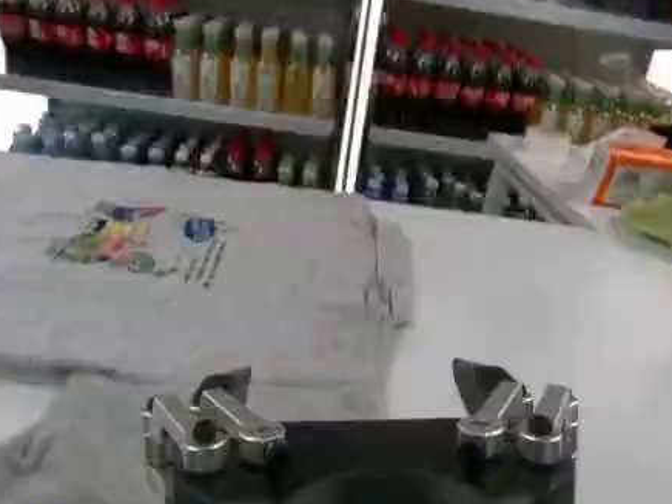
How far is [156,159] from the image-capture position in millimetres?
1416

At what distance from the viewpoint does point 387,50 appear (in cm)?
130.4

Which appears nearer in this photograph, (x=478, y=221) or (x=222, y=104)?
(x=478, y=221)

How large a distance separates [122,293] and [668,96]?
153.7 centimetres

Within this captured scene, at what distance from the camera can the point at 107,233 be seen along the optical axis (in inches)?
19.41

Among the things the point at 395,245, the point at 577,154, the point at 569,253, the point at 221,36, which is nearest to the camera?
the point at 395,245

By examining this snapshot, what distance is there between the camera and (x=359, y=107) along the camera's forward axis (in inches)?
48.69

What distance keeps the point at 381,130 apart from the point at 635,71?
0.950 metres

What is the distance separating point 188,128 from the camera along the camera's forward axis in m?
1.597

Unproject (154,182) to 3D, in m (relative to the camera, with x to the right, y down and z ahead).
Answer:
(-0.220, -0.084, 0.624)

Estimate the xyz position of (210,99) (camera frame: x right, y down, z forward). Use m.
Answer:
(-0.329, -0.398, 1.353)

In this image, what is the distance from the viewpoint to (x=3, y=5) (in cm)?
127.3

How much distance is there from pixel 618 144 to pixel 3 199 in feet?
2.872

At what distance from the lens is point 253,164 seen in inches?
57.04

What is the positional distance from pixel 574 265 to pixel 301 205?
32.8 centimetres

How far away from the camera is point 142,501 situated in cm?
24.8

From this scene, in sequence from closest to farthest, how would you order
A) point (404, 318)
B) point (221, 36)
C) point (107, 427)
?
point (107, 427) → point (404, 318) → point (221, 36)

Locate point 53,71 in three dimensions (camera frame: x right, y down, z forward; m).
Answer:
(-0.729, -0.463, 1.330)

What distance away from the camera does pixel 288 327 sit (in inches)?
15.64

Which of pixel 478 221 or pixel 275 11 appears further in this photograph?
pixel 275 11

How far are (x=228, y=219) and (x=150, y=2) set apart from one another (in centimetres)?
101.1

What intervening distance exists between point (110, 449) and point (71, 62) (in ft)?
4.379

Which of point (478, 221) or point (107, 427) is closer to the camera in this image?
point (107, 427)
